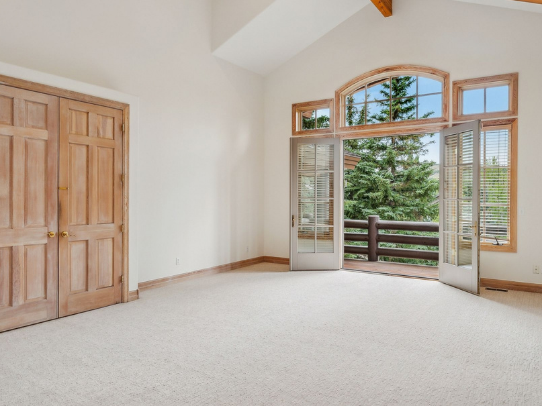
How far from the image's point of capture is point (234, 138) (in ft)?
22.2

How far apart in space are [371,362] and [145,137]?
390cm

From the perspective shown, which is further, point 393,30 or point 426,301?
point 393,30

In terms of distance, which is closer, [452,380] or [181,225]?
[452,380]

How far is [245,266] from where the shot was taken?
6994 mm

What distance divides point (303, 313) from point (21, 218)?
112 inches

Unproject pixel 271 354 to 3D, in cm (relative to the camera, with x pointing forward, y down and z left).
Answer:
(308, 117, -1)

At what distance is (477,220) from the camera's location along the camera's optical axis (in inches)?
194

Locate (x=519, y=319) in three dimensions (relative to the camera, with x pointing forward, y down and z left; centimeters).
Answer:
(390, 118, -251)

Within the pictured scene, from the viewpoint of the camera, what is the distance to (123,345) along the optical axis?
334 cm

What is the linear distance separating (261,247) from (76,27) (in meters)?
4.48

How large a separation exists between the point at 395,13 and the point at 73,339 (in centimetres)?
606

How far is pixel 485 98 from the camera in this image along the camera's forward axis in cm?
542

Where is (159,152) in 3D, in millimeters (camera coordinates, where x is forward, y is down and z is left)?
(5445, -678, 1495)

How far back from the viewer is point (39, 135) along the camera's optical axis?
3.92 meters

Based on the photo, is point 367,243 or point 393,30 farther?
point 367,243

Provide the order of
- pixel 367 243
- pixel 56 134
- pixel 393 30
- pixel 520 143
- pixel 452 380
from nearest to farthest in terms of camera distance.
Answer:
1. pixel 452 380
2. pixel 56 134
3. pixel 520 143
4. pixel 393 30
5. pixel 367 243

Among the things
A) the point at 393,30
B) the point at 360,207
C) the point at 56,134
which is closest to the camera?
the point at 56,134

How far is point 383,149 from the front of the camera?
447 inches

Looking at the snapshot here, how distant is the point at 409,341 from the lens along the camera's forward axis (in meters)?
3.33

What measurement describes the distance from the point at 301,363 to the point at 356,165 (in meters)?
8.85

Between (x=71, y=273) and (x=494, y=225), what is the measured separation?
208 inches

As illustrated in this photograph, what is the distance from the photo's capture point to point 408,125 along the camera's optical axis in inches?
235
